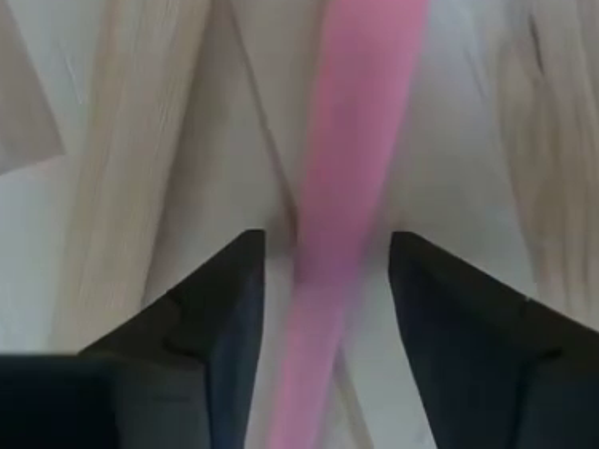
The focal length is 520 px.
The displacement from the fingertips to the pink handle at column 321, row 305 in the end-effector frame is 0.1 in left, 0.5 in down and 0.0 in back.
